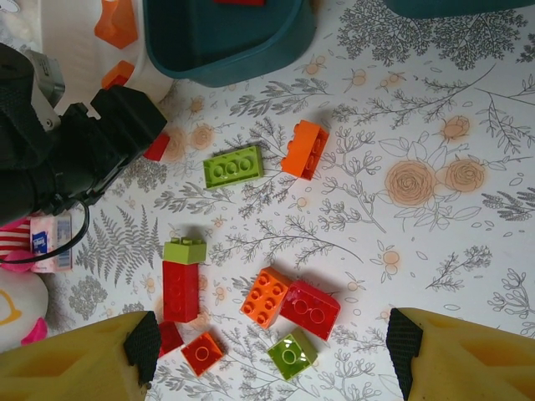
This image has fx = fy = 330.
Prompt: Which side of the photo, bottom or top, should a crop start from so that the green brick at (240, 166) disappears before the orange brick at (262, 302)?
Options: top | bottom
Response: top

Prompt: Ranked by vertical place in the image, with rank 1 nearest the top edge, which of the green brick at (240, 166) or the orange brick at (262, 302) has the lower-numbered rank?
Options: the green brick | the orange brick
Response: the green brick

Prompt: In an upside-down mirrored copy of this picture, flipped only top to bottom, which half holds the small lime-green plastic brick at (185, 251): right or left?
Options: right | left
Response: left

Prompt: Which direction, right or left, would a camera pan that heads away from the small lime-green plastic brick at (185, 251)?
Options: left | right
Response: right

